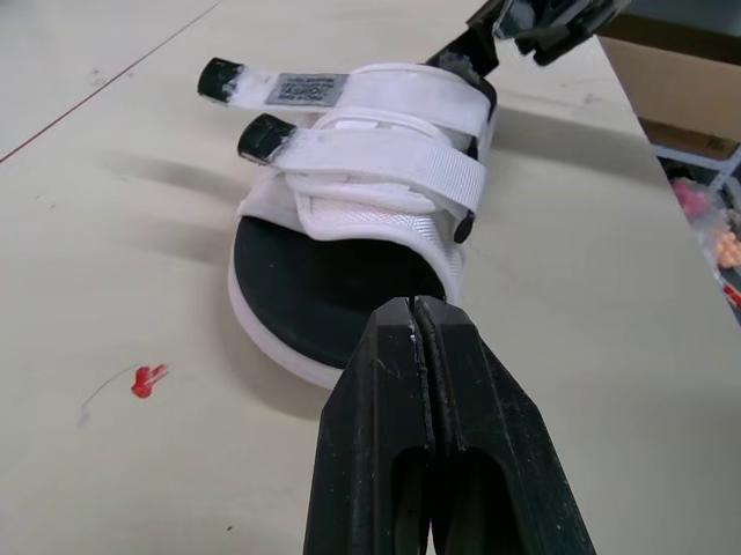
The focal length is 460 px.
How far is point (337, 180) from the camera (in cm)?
18.4
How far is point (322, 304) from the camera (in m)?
0.181
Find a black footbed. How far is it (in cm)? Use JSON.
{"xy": [313, 291], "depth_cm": 18.5}
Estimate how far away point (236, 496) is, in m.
0.146
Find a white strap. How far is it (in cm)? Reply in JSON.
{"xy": [382, 155], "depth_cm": 18.3}
